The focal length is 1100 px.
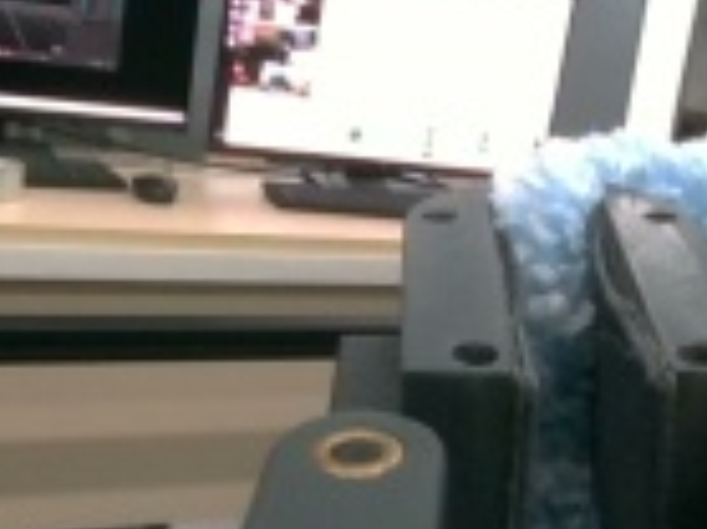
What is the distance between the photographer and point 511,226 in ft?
0.329

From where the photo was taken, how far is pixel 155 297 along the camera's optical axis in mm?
1398

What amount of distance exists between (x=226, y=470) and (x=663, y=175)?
4.868 feet

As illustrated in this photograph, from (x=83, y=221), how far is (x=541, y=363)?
4.375 ft

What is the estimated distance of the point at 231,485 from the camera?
1.558 meters

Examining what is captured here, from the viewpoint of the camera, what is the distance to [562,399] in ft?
0.316

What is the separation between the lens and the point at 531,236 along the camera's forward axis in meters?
0.100

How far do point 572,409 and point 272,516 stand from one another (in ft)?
0.127

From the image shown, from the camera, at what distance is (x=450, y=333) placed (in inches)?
3.34

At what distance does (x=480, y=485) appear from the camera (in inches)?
3.15

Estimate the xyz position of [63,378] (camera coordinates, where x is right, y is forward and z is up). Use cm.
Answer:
(-36.0, 141.7, -14.3)

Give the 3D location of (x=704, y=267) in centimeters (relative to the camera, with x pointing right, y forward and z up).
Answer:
(2.9, 8.9, 0.0)

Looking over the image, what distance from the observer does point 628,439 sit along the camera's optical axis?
0.085m

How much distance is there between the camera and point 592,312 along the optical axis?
0.098 meters

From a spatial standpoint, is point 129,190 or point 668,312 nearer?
point 668,312

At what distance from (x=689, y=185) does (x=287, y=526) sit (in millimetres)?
62

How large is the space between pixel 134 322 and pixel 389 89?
2.927ft

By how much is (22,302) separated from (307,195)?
52.4 centimetres

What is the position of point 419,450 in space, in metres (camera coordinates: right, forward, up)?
(0.004, 0.072, -0.012)

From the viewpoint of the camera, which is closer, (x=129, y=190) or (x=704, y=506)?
(x=704, y=506)
